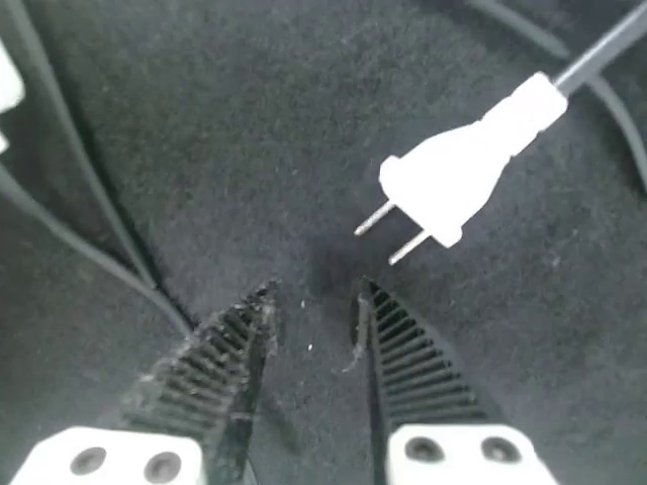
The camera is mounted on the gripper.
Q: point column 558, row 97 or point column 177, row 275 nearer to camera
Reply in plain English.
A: That would be point column 558, row 97.
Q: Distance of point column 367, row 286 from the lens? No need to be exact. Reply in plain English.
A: Its depth is about 12 cm.
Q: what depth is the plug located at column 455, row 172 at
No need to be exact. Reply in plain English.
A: The plug located at column 455, row 172 sits about 11 cm away.
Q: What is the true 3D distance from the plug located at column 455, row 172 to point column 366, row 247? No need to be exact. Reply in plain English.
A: Roughly 3 cm.
